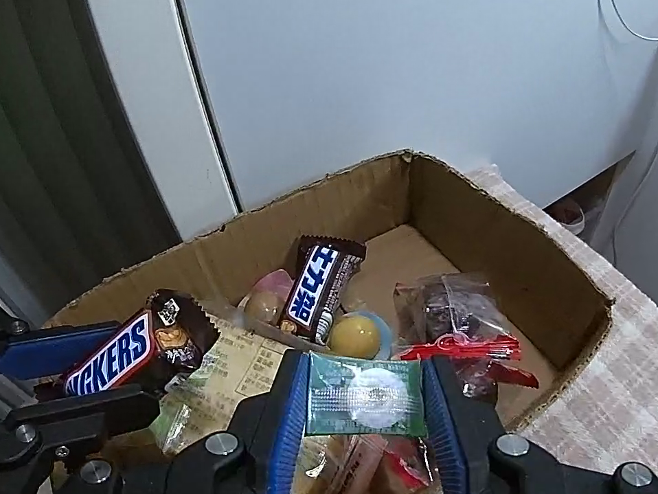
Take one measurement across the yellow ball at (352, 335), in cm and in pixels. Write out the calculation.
Actual span ≈ 2.6 cm
Edge pixels: (330, 332), (380, 339)
Span in the image = √((380 − 330)² + (339 − 332)²) = 50 px
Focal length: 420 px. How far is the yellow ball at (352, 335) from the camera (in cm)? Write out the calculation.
Depth = focal length × actual span / span in the image = 420 × 2.6 / 50 = 21.8 cm
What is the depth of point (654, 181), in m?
0.57
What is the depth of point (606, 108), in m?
0.44
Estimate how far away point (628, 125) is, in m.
0.50
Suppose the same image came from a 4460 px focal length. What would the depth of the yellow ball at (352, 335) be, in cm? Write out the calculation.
Depth = focal length × actual span / span in the image = 4460 × 2.6 / 50 = 231.9 cm
